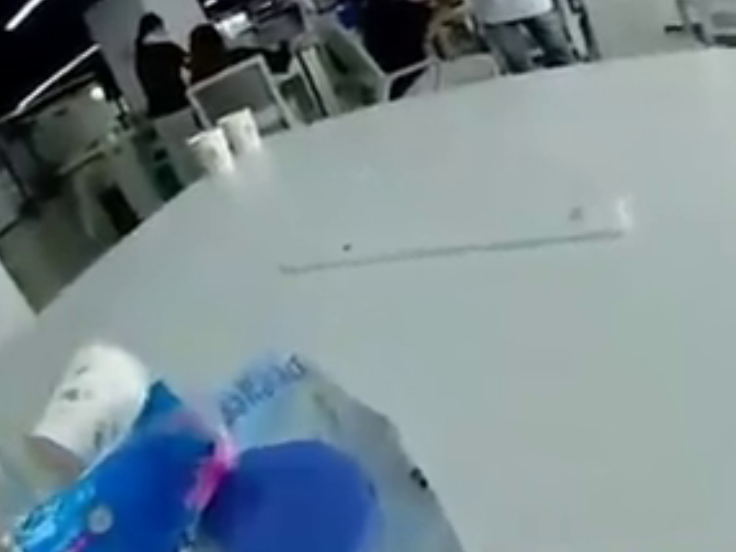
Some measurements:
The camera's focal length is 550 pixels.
I'd like the distance from the camera to the surface at (667, 517). Answer in centimeters. Reply in plain English.
Maybe 17.4 centimeters.

I'd like the distance from the camera to the surface at (522, 174). Answer in centimeters. Reply in plain English.
Maybe 49.7 centimeters.

I'd like the distance from the camera to the surface at (486, 264). Answer in centimeters. Reply in plain English.
Maybe 38.3 centimeters.

I'd like the distance from the camera to the surface at (349, 158). Answer in centimeters. Reply in plain English.
Maybe 74.7 centimeters.

I'd like the distance from the camera to the surface at (251, 326). Answer in centimeters. Reply in plain English.
Maybe 42.0 centimeters.

I'd like the distance from the camera to the surface at (551, 323). Answer in centimeters. Reply in plain English.
Maybe 30.1 centimeters.

